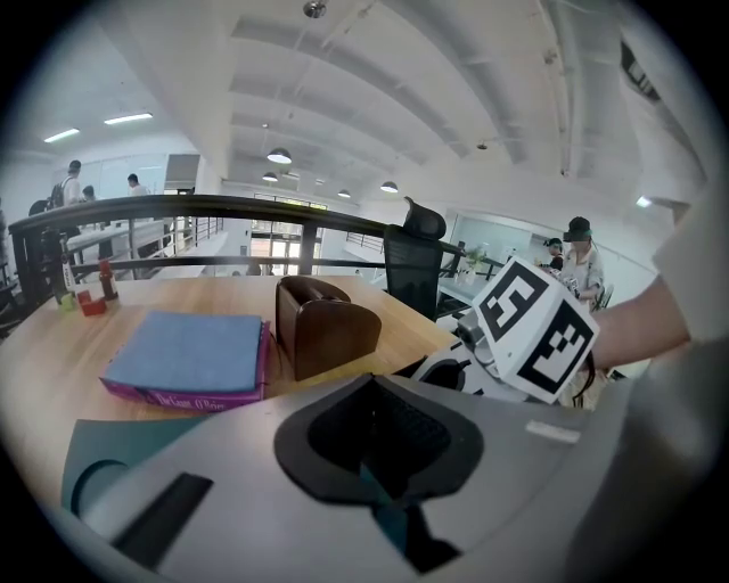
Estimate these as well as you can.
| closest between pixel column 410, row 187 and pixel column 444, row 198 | pixel column 444, row 198 |
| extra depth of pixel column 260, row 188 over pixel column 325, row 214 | 456 cm |
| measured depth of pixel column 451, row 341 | 42 cm |
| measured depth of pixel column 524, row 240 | 365 cm |
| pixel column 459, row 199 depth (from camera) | 393 cm |
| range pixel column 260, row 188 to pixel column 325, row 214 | 685 cm |
